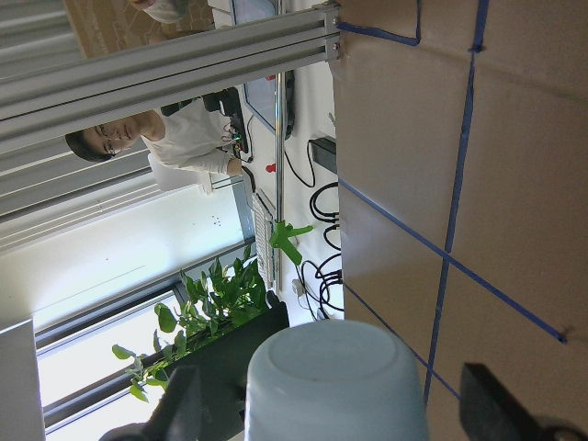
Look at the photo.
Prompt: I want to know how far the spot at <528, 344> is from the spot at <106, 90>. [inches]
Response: 20.8 inches.

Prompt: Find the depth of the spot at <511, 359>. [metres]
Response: 0.509 metres.

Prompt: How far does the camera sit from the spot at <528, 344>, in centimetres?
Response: 47.3 centimetres.

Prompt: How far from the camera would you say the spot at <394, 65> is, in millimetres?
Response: 490 millimetres.

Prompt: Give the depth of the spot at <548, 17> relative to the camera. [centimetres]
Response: 32.5 centimetres.

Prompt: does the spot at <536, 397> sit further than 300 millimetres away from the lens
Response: Yes.

